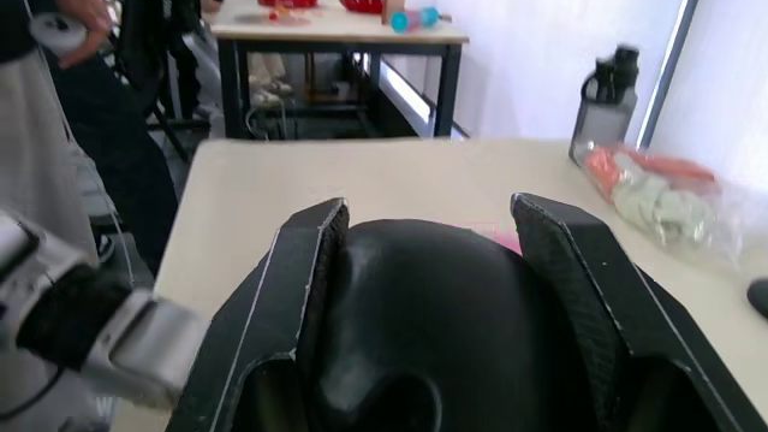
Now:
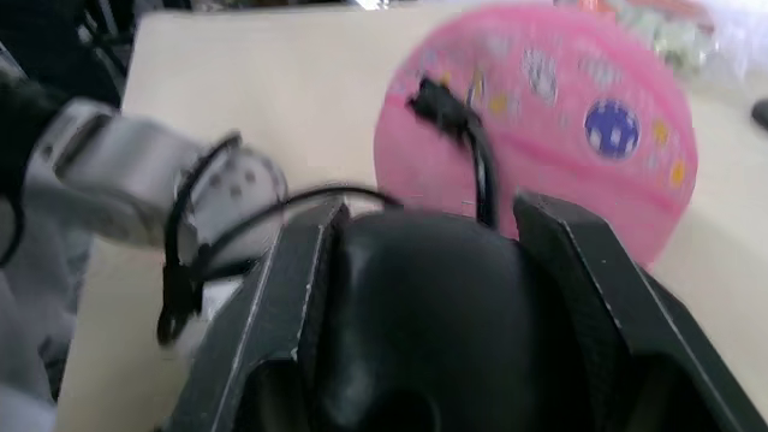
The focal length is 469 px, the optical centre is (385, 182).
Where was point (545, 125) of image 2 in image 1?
hidden
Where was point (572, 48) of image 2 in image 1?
hidden
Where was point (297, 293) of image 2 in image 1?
on the gripper
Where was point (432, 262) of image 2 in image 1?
on the gripper
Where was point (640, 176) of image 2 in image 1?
hidden
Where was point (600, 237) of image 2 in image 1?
on the gripper
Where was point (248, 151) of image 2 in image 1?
hidden
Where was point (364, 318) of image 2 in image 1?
on the gripper
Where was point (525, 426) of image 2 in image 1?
on the gripper
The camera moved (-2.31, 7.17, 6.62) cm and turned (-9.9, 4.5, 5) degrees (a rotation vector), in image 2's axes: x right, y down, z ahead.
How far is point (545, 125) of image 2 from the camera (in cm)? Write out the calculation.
In image 1: hidden, so can't triangulate
Depth by eye ≈ 19.9 cm
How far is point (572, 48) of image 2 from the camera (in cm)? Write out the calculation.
In image 1: hidden, so can't triangulate
Depth by eye ≈ 20.7 cm
